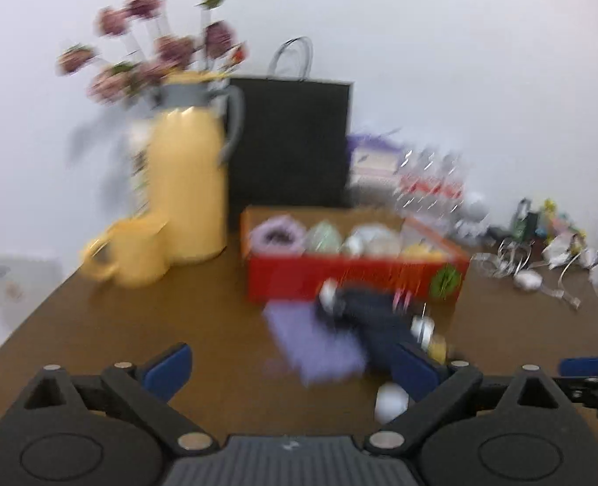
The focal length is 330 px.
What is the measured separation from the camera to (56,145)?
2.219 ft

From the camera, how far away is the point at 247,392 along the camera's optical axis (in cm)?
27.2

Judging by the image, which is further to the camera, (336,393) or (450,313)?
(450,313)

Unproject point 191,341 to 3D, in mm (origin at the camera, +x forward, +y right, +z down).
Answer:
(331, -117, 106)

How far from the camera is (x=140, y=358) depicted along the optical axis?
0.957ft

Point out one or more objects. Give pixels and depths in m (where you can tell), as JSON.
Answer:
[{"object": "red cardboard box", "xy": [356, 275], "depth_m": 0.411}, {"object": "small white cap", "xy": [391, 401], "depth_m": 0.258}, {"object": "black paper bag", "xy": [290, 143], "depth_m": 0.621}, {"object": "dark blue pouch", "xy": [376, 319], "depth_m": 0.340}, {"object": "yellow mug", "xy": [132, 253], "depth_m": 0.414}, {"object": "lilac fluffy band", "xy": [277, 235]}]

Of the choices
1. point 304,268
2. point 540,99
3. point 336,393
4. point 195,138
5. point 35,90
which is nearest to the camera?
point 336,393

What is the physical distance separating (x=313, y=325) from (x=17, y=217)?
38.12 inches

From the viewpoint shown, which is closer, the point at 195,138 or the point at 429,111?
the point at 195,138

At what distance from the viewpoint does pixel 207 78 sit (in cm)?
45.1

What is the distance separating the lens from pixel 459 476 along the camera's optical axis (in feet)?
0.140

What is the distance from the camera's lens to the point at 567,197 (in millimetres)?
777

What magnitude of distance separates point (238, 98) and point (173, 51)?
15.7 cm

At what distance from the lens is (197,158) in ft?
1.536

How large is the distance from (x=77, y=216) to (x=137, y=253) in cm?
50.8

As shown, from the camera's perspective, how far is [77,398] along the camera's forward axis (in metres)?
0.064

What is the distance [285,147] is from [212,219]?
0.214 meters

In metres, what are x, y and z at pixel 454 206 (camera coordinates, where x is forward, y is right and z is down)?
(0.741, 0.382, -0.095)
